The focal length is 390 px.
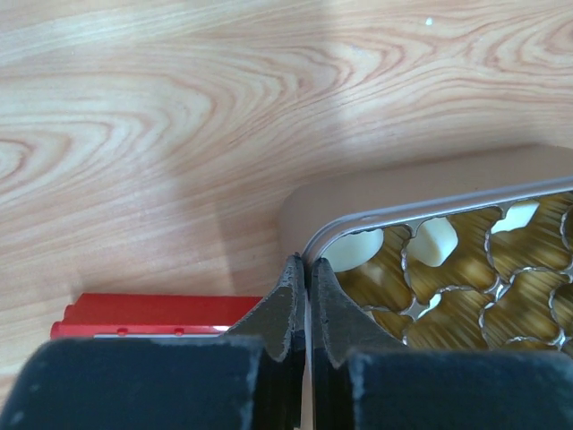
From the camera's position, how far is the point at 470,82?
0.678ft

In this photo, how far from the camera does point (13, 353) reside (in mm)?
207

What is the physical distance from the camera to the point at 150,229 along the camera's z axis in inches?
7.93

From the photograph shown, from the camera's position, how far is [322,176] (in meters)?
0.21

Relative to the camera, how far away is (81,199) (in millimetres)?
193

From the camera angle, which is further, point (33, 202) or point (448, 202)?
point (33, 202)

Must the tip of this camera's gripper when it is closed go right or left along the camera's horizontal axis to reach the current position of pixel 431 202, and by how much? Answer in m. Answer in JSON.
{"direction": "right", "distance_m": 0.047}

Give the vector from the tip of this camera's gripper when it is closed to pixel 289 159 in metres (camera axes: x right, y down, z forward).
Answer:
(-0.007, -0.048, 0.054)

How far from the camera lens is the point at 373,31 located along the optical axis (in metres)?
0.19

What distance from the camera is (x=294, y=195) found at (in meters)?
0.20

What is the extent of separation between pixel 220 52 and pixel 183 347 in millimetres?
175

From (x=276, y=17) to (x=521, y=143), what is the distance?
0.16 metres

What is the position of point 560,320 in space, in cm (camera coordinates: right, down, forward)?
(15.3, 5.9, 20.3)

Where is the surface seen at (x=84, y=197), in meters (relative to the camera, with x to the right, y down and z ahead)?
(-0.097, -0.008, 0.193)

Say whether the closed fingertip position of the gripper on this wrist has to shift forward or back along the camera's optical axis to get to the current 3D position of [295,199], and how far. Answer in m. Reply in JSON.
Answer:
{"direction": "forward", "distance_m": 0.046}

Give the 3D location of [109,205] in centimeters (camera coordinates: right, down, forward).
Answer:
(-8.6, -0.5, 19.5)

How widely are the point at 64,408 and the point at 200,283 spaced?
0.606 ft

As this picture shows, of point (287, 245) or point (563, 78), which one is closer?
point (287, 245)

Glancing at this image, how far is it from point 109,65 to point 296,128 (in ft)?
0.29

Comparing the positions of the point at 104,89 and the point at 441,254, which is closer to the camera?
the point at 104,89

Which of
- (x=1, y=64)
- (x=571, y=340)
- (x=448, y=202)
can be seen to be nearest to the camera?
(x=448, y=202)

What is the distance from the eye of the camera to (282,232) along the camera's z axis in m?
0.20

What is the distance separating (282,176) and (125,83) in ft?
0.28

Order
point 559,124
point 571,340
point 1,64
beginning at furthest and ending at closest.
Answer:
point 559,124, point 571,340, point 1,64

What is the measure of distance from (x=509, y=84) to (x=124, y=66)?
0.664 feet

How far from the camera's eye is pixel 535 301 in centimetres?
20.6

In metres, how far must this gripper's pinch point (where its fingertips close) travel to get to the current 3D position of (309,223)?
0.02
